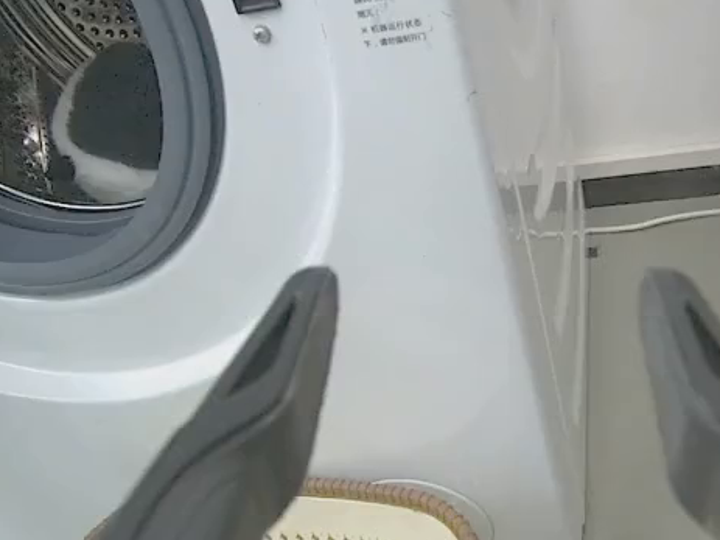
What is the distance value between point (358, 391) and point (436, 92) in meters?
0.211

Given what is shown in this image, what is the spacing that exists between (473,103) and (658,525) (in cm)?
42.1

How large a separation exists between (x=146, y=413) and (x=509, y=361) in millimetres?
262

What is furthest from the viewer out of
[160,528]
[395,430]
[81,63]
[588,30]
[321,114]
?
[588,30]

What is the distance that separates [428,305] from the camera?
427 millimetres

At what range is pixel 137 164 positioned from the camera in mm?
638

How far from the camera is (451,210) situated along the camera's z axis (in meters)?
0.385

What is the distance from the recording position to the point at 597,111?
866mm

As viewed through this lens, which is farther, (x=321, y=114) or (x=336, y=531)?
(x=336, y=531)

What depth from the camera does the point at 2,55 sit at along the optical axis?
698 mm

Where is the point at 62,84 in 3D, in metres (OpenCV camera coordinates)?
(-0.254, -0.161, 0.687)

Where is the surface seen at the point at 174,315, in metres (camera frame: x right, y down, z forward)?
(-0.118, 0.028, 0.513)

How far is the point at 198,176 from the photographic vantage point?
17.30 inches

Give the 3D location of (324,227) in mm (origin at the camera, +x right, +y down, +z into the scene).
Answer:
(-19, -24, 417)

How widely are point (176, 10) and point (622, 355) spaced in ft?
1.824

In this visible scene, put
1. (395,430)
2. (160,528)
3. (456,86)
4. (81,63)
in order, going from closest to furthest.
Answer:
(160,528) → (456,86) → (395,430) → (81,63)

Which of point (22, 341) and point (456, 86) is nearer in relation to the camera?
point (456, 86)

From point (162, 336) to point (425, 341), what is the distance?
0.187 meters

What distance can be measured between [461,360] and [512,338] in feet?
0.117

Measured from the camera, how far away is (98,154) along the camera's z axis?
2.114ft

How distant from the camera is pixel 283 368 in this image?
0.091 m

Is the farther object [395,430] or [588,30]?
[588,30]

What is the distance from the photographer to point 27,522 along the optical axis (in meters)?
0.694
